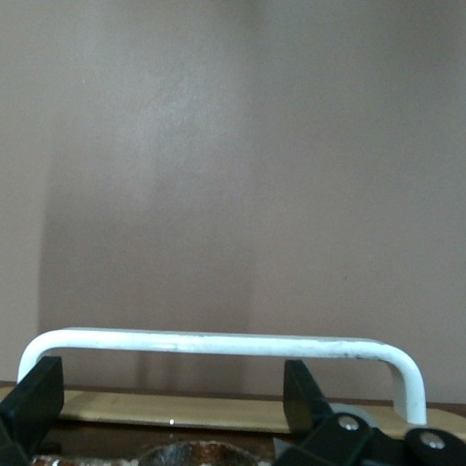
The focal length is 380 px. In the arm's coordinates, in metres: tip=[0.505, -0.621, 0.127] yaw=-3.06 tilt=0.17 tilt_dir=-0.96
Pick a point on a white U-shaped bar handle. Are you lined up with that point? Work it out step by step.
White U-shaped bar handle: at (410, 395)
Going straight down, the gripper lands at: (198, 324)
Gap right in the image ≈ 0.097 m
Gap up in the image ≈ -0.004 m
Image right, in the arm's axes = (cos(yaw), sin(yaw)) = (cos(-3.06), sin(-3.06)) = (-0.997, -0.082)
Image up, in the arm's axes = (-sin(yaw), cos(yaw)) = (0.082, -0.997)
Move = gap right × image right + gap up × image up = 0.097 × (-0.997, -0.082) + (-0.004) × (0.082, -0.997) = (-0.097, -0.004) m
Target = tip + move = (0.505, -0.621) + (-0.097, -0.004) = (0.408, -0.625) m
Length of the move = √((-0.097)² + (-0.004)²) = 0.097 m
Lined up (within 0.02 m)? 0.097 ≥ 0.02, so no
